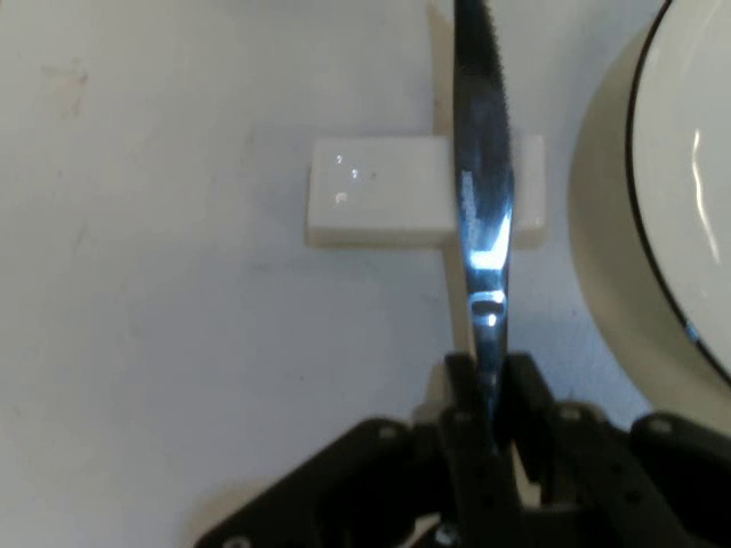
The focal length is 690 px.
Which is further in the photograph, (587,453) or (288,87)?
(288,87)

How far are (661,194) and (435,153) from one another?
68 mm

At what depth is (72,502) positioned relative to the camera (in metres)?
0.218

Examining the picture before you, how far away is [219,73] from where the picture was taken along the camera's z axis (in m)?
0.248

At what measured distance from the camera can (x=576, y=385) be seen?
208mm

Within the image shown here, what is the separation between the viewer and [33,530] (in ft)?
0.712

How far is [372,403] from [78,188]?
12.8cm

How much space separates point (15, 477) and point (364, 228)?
0.448 ft

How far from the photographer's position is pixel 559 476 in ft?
0.406

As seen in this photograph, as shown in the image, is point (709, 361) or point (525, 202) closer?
point (709, 361)

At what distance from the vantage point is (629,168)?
196mm

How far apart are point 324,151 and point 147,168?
64 millimetres

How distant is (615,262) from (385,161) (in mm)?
79

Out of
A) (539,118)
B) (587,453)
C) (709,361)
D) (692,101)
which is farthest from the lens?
(539,118)

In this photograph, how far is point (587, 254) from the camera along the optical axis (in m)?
0.217

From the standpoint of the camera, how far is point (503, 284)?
0.174m

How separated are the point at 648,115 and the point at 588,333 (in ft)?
0.217

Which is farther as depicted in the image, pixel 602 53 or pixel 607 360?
pixel 602 53

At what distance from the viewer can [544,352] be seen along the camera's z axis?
212mm

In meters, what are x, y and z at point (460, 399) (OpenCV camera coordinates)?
(0.020, 0.027, 0.147)

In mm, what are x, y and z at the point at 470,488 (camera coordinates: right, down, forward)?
(16, 33, 106)

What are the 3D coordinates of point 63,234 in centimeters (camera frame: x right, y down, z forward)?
(-10.4, -1.3, 24.0)

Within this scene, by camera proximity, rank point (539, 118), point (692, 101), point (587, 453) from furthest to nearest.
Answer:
point (539, 118), point (692, 101), point (587, 453)
